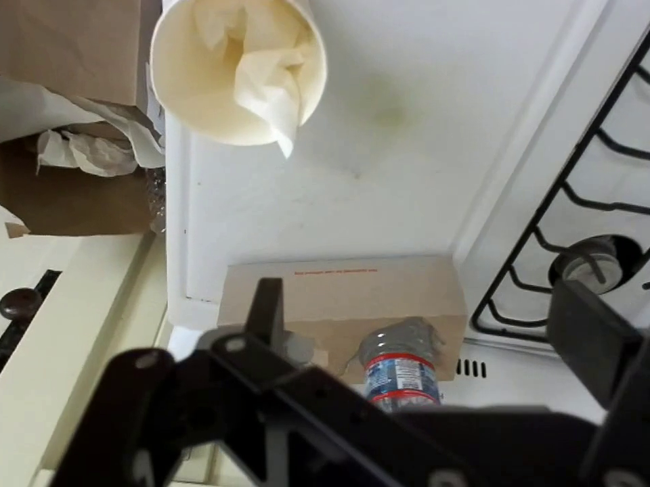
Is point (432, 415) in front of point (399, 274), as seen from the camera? yes
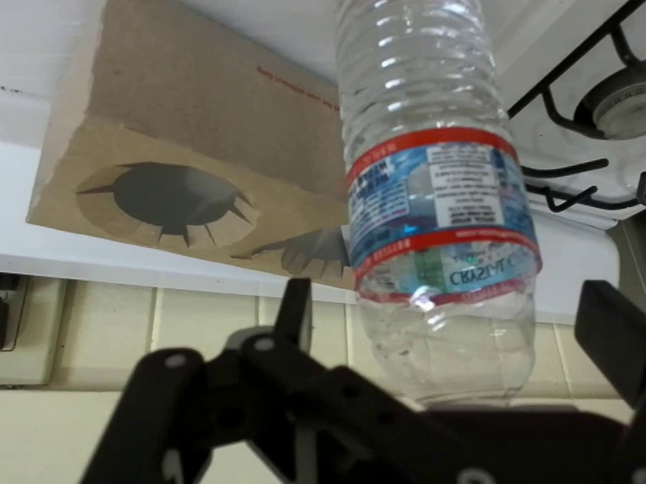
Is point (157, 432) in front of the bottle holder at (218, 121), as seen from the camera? yes
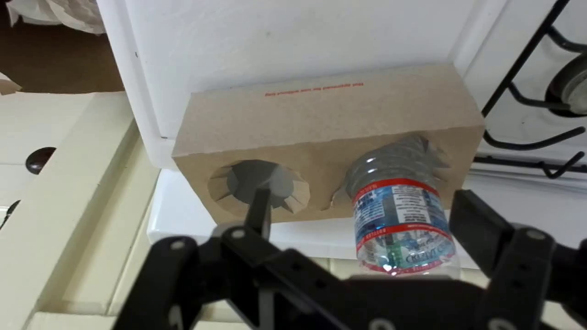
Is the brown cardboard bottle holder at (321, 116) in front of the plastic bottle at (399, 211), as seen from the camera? no
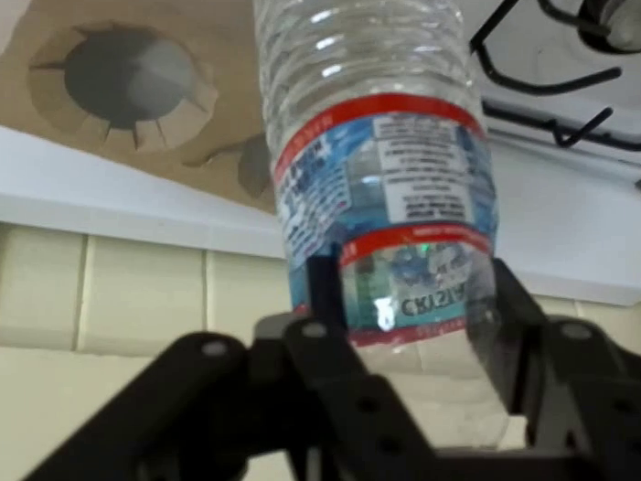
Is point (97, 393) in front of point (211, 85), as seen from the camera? no
